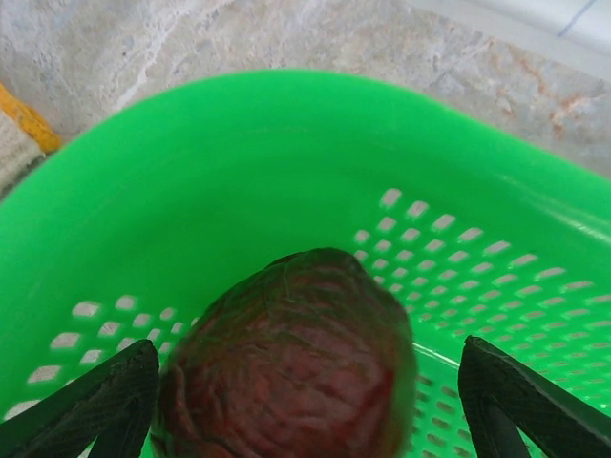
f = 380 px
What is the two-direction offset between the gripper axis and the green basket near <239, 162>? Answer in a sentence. Go 1.6 cm left and 4.9 cm up.
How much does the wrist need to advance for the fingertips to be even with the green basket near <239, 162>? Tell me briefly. Close to 1.0 cm.
